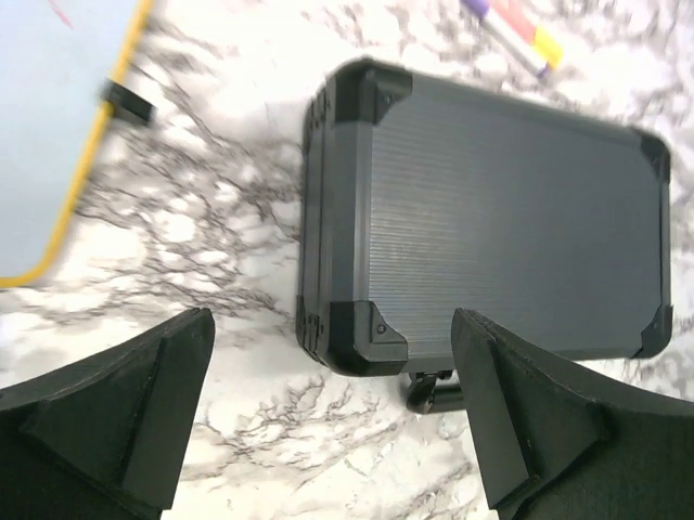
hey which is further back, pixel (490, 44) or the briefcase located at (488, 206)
pixel (490, 44)
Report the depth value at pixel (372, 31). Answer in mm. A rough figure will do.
384
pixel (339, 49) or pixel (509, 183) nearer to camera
pixel (509, 183)
